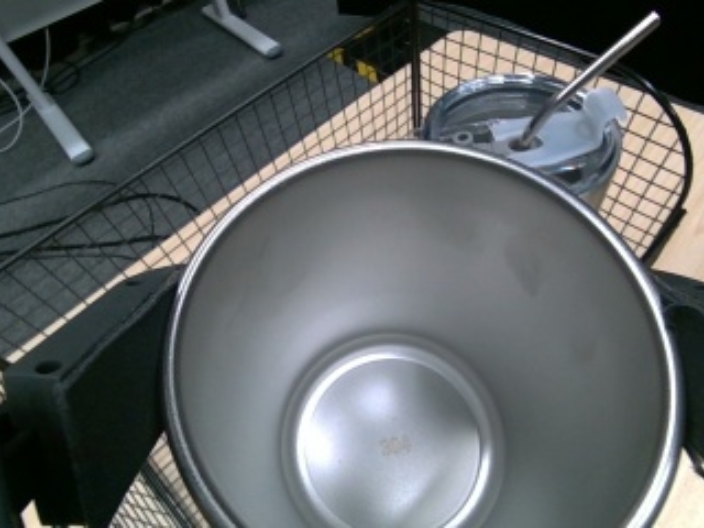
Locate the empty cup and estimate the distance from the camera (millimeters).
(x=419, y=353), 121 mm

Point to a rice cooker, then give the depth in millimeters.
There isn't a rice cooker in this view.

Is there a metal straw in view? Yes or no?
Yes

